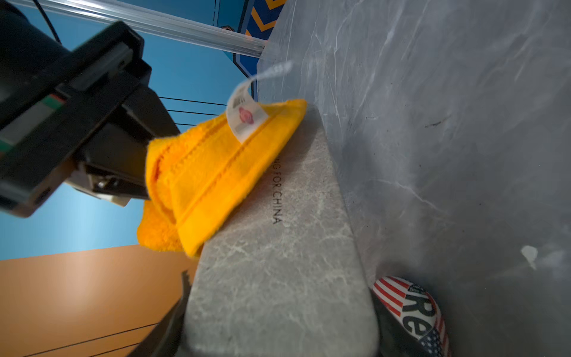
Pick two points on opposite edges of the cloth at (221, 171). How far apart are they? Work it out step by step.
True size ≈ 4.4 cm
Opposite edges: (177, 136), (248, 193)
Apparent size = √((248 − 177)² + (193 − 136)²) = 91 px
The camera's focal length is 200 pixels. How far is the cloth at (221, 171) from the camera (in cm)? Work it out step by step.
Depth = focal length × true size / apparent size = 200 × 4.4 / 91 = 9.7 cm
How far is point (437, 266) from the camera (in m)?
0.18
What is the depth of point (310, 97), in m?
0.38
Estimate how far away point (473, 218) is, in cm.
15.7
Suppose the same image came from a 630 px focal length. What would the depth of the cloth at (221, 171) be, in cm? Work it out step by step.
Depth = focal length × true size / apparent size = 630 × 4.4 / 91 = 30.5 cm
